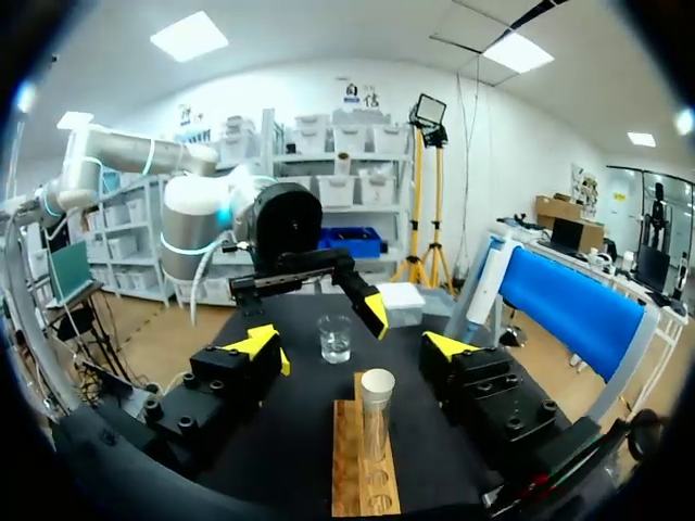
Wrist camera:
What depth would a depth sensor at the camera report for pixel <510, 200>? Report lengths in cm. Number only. 240
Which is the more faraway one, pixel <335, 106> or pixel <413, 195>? pixel <335, 106>
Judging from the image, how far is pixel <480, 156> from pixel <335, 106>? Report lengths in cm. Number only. 175
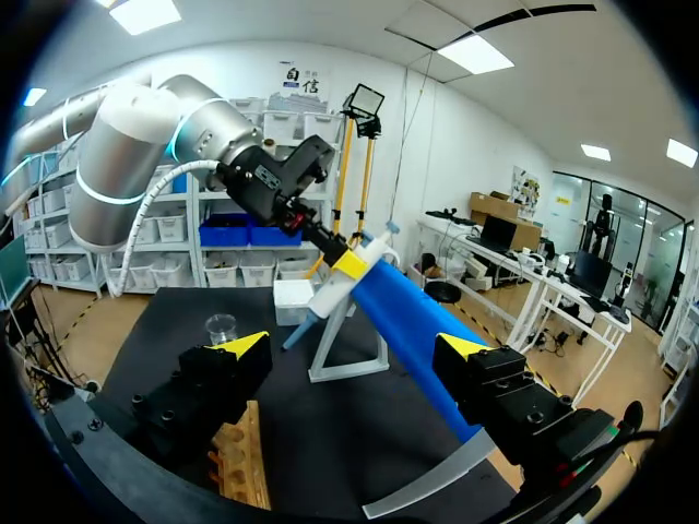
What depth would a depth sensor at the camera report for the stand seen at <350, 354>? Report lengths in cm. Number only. 48
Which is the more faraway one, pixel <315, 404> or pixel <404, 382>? pixel <404, 382>
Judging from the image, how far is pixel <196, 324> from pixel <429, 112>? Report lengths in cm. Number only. 303
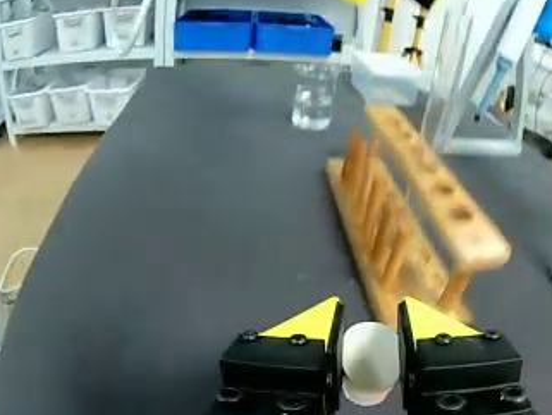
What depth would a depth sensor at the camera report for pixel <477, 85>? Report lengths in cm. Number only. 41
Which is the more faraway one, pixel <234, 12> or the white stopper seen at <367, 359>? pixel <234, 12>
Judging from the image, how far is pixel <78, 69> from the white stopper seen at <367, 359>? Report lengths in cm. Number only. 243
